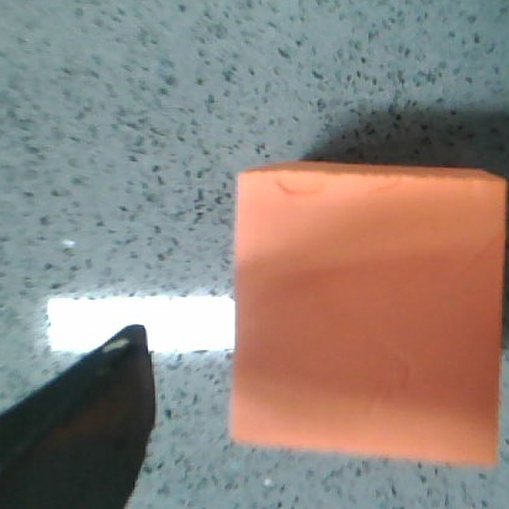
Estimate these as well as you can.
For the fingers to line up with the orange cube, the hand should shift 0.002 meters right.
Looking through the camera, the orange cube is about 0.135 meters away.
